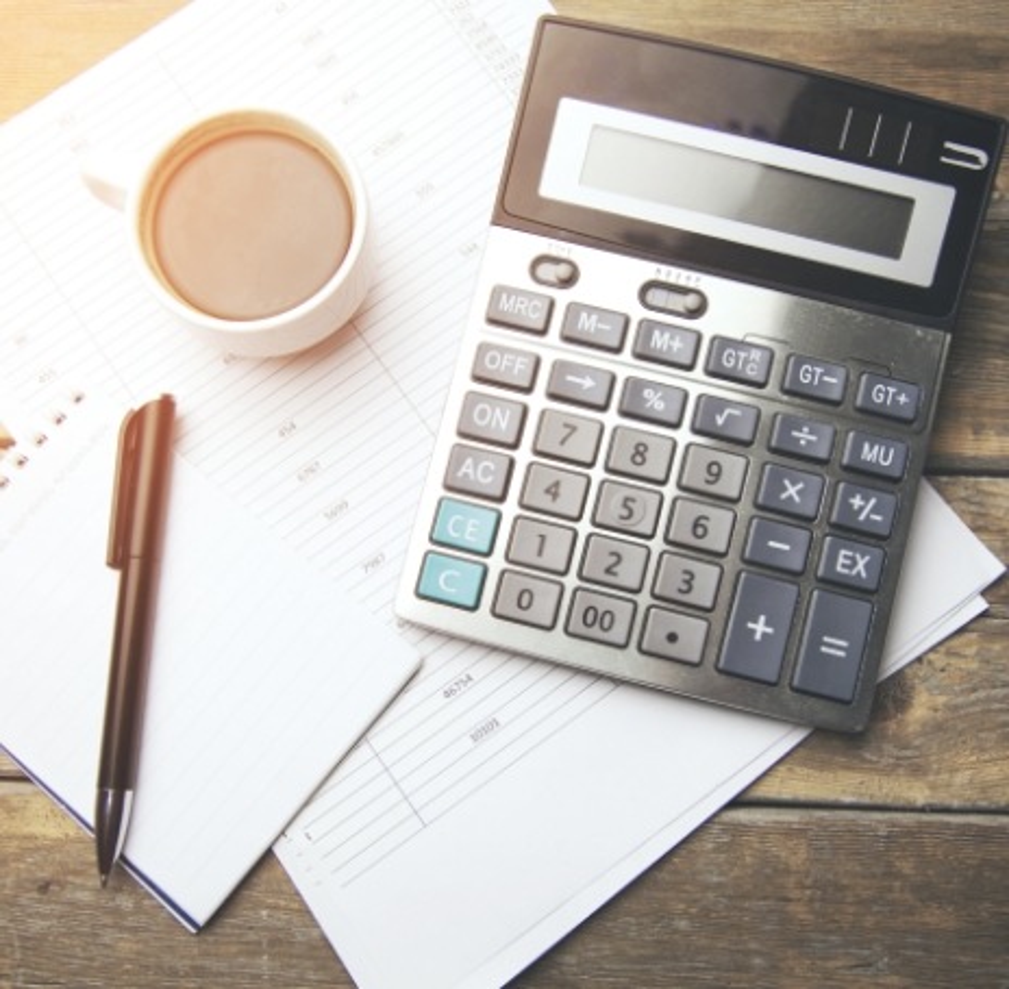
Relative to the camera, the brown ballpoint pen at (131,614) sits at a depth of five hundred twenty millimetres.
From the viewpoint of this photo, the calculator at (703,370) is five hundred eighteen millimetres away.
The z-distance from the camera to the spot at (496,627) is five hundred fourteen millimetres.
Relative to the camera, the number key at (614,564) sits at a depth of five hundred eleven millimetres.
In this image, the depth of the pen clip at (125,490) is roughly five hundred twenty-five millimetres.
